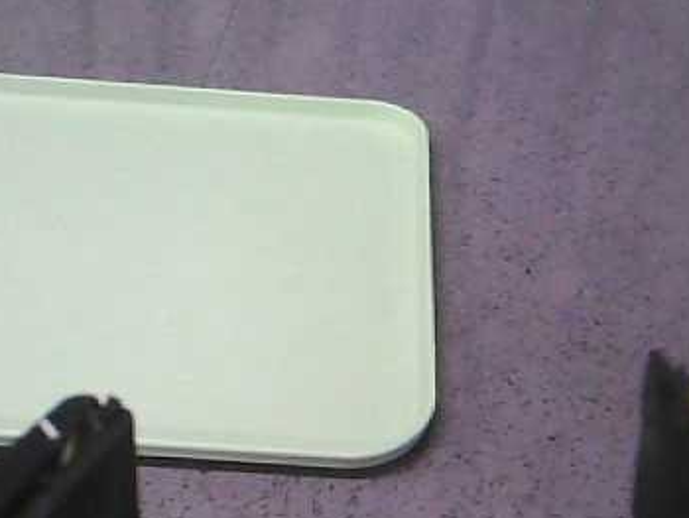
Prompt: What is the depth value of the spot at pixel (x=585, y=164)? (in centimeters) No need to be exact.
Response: Somewhere near 54 centimeters.

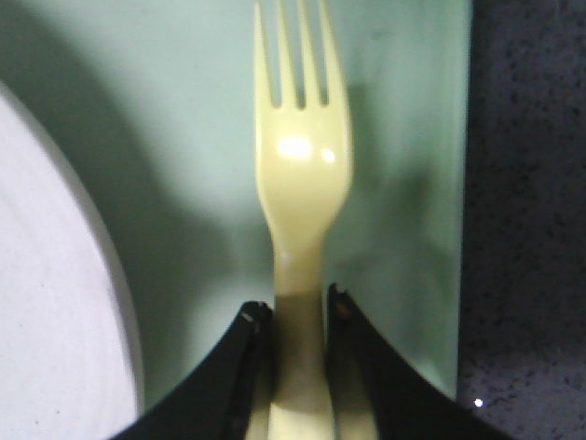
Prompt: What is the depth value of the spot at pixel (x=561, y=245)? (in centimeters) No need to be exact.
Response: Somewhere near 13 centimeters.

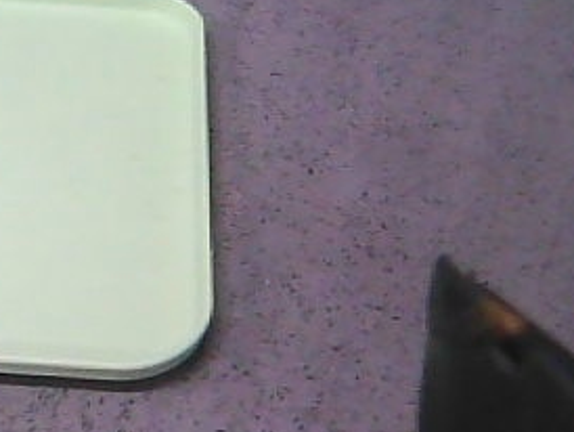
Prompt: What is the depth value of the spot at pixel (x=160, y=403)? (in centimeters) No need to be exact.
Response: Somewhere near 37 centimeters.

